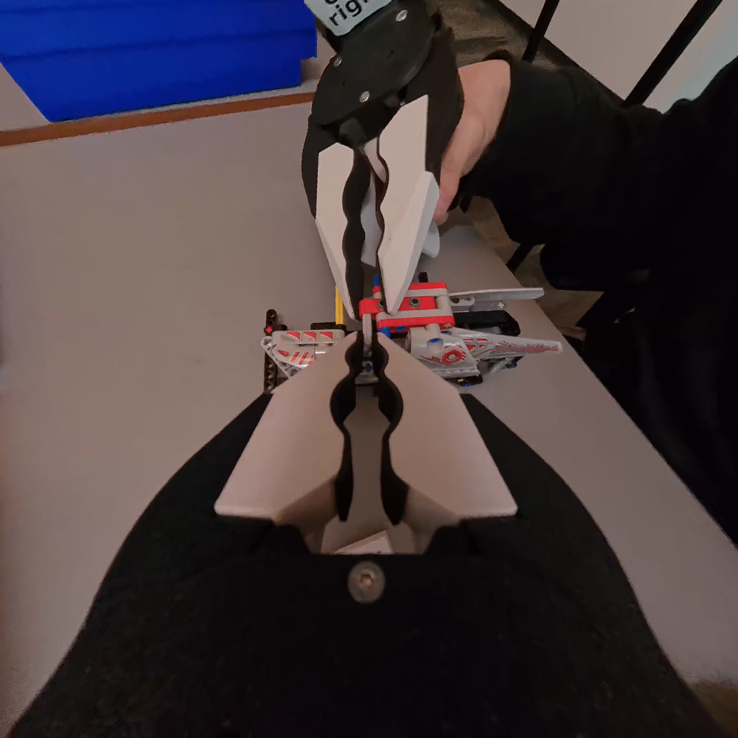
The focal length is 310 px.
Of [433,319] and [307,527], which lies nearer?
[307,527]

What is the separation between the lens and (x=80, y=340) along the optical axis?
0.222 metres

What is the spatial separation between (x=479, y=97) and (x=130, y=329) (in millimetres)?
277

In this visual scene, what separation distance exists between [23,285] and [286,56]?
1.156 ft

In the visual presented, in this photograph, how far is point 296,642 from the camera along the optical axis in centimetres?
4.4

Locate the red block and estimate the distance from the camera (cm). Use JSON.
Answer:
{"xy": [405, 305], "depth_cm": 15.5}

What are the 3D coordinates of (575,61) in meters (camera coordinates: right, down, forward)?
(1.374, -2.047, 2.059)

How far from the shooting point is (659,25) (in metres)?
1.668

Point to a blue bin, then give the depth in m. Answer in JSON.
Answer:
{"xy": [160, 52], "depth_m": 0.296}

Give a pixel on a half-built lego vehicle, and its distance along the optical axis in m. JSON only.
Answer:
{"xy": [451, 351], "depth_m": 0.156}

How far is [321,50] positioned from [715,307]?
1.763 feet

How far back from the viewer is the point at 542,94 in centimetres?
21.4

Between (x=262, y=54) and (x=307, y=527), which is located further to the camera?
(x=262, y=54)

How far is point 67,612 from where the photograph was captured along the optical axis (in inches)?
6.42

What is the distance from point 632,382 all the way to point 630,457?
84mm

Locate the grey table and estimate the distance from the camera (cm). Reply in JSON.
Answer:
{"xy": [160, 279], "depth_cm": 24.9}

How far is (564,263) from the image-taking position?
1.180 feet

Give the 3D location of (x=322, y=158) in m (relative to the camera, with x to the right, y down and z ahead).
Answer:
(-0.027, -0.120, 0.177)

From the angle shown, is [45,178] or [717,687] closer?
[717,687]

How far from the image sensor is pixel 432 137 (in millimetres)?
141

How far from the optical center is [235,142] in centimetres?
32.5
